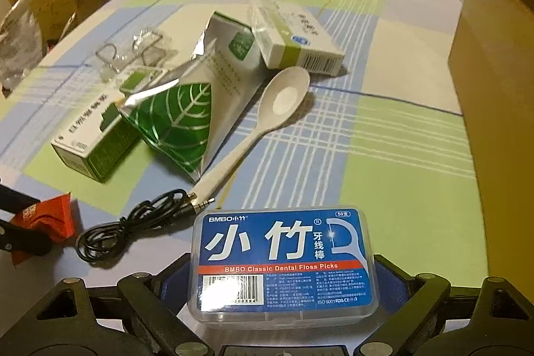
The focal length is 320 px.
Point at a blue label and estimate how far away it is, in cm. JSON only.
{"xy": [289, 260], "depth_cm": 12.0}
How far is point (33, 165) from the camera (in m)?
0.24
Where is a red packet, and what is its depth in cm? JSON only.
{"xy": [48, 216], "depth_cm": 17.3}
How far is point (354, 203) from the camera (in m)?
0.20
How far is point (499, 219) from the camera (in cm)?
16.3
